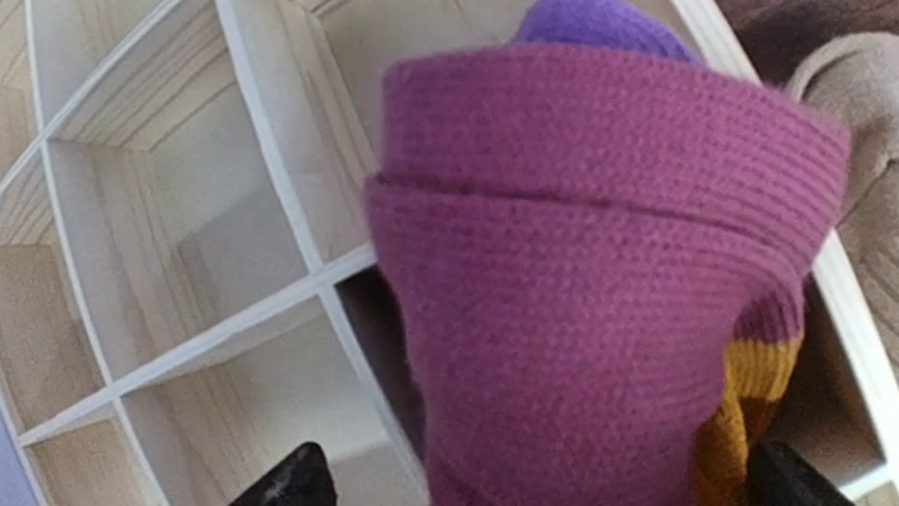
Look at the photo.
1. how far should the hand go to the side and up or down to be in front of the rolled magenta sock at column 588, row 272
right by 0.005 m and up by 0.049 m
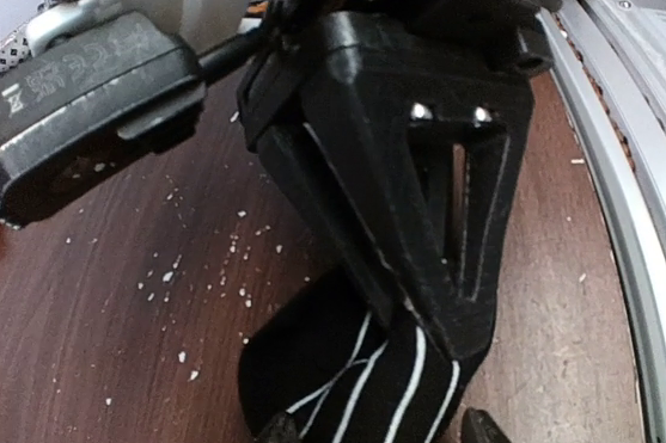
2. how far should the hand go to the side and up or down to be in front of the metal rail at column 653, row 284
right by 0.102 m and up by 0.013 m
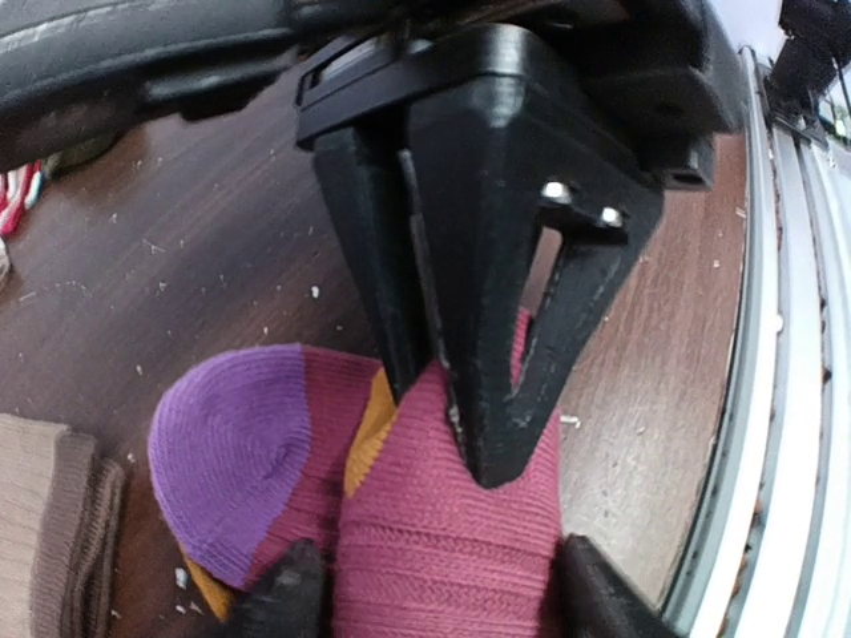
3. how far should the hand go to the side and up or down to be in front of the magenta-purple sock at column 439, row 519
left by 0.001 m and up by 0.019 m
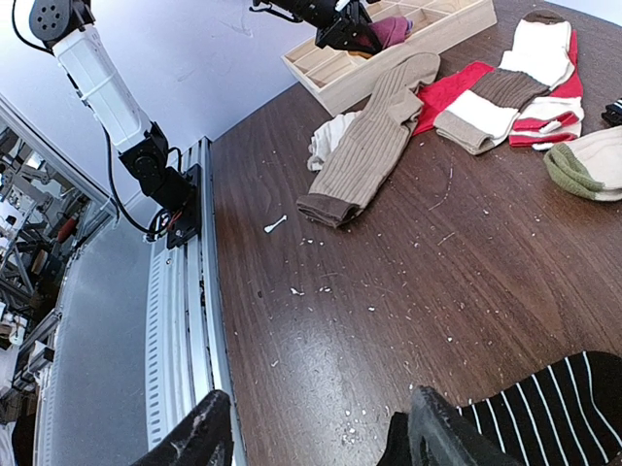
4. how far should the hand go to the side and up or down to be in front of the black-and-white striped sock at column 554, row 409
right by 0.150 m and down by 0.077 m
